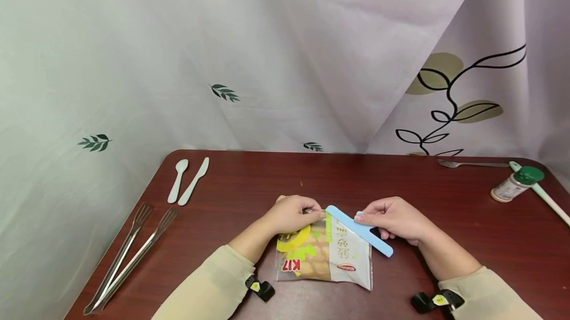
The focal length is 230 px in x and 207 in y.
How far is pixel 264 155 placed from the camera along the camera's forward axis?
679mm

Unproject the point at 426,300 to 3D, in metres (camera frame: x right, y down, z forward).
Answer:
(0.229, 0.252, 0.380)

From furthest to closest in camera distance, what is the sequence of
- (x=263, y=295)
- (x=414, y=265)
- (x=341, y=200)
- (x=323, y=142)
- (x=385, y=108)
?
1. (x=323, y=142)
2. (x=341, y=200)
3. (x=414, y=265)
4. (x=263, y=295)
5. (x=385, y=108)

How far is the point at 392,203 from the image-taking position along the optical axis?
1.512 ft

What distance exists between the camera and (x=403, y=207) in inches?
17.55

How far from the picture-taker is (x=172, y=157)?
68.1 cm

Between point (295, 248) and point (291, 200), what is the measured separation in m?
0.10

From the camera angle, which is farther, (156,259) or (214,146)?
(214,146)

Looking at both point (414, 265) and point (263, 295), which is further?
point (414, 265)

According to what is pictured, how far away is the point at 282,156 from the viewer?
0.67m

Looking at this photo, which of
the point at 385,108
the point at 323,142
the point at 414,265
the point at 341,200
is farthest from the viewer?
the point at 323,142

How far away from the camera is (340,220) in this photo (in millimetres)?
487

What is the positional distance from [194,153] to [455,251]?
65.4 cm

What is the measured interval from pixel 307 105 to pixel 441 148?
0.37 metres

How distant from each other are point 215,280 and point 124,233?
29.1 cm

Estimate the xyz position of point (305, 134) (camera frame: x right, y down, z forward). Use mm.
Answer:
(53, -73, 596)

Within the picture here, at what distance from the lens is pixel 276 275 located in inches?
17.41

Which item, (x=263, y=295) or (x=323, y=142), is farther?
(x=323, y=142)

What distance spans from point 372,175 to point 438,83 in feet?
0.85

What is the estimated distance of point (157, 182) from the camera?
620mm

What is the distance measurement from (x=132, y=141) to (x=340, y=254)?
553 millimetres

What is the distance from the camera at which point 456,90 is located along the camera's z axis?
0.45 m

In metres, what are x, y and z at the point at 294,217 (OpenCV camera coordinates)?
(0.019, 0.125, 0.454)
